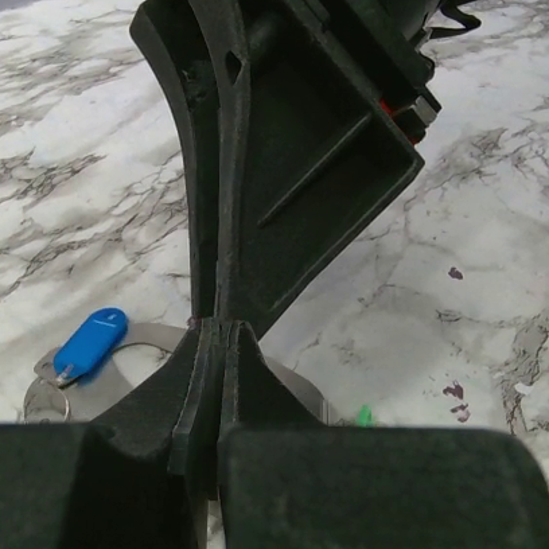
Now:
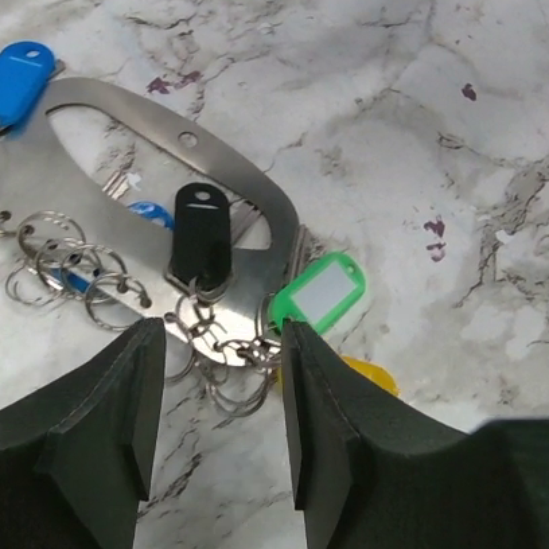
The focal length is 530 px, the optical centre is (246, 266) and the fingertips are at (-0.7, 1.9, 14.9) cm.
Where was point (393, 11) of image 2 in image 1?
[375, 227]
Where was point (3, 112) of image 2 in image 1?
[82, 362]
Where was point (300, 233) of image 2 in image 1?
[326, 409]
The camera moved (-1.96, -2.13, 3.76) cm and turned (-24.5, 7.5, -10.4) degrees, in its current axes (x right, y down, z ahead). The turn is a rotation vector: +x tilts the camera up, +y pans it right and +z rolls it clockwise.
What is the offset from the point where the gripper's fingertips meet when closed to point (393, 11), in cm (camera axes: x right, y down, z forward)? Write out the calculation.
In image 1: (375, 227)
Lens distortion: small
Corrected for the turn = (375, 227) rotated by (24.5, -7.5, 10.4) degrees = (342, 3)
Parallax in x = 342 - 393 = -51 px
Pixels from centre = 342 - 246 = 96 px
Depth = (focal length * move right - pixels from centre * move ahead) / parallax = (530 * (-1.96) - 96 * 3.76) / (-51) = (-1038.8 - 360.96) / (-51) = -1399.76 / (-51) = 27.4 cm
Right of the camera ≈ 7.7 cm
Down from the camera ≈ -13.4 cm
From the fingertips = (right, down, depth) - fingertips = (7.7, -13.4, 27.4) - (-0.7, 1.9, 14.9) = (8.4, -15.3, 12.5) cm
Between the fingers? no
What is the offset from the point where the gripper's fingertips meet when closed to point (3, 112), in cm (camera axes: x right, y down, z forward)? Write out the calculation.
In image 1: (82, 362)
Lens distortion: small, but there's too little parallax to triangulate reliably
Depth by eye ≈ 19.9 cm
Right of the camera = (x - centre x) * depth / focal length = (3 - 246) * 19.9 / 530 = -9.1 cm
Down from the camera = (y - centre y) * depth / focal length = (112 - 266) * 19.9 / 530 = -5.8 cm
From the fingertips = (right, down, depth) - fingertips = (-9.1, -5.8, 19.9) - (-0.7, 1.9, 14.9) = (-8.4, -7.7, 5.0) cm
Between the fingers? no
